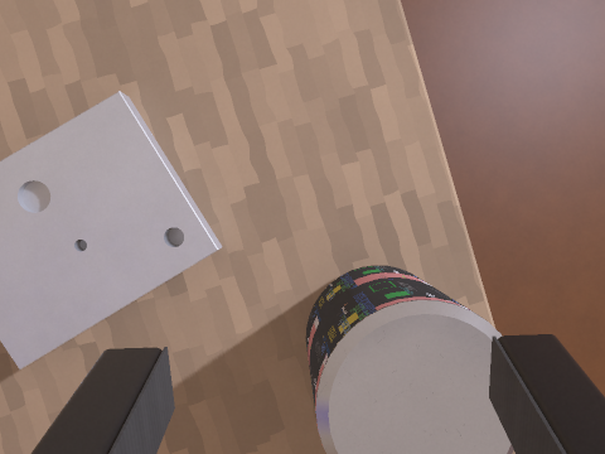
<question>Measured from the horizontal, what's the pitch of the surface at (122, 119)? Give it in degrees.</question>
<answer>0°.</answer>
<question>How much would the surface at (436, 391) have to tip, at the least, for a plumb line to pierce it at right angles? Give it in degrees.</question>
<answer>0°.</answer>
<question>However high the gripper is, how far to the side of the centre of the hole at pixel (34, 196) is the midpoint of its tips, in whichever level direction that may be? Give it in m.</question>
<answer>0.13 m.</answer>
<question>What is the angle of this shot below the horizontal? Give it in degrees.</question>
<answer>87°.</answer>
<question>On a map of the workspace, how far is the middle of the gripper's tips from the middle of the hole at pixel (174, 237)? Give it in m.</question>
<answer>0.07 m.</answer>
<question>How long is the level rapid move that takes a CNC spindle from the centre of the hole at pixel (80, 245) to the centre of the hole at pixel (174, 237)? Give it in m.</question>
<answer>0.04 m.</answer>
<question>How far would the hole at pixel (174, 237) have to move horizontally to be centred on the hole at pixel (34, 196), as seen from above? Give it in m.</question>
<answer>0.07 m.</answer>
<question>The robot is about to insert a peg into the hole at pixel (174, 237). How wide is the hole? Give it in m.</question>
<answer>0.01 m.</answer>
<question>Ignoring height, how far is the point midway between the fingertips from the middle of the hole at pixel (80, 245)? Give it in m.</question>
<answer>0.11 m.</answer>
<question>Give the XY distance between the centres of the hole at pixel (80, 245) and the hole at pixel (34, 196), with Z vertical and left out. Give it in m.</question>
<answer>0.03 m.</answer>
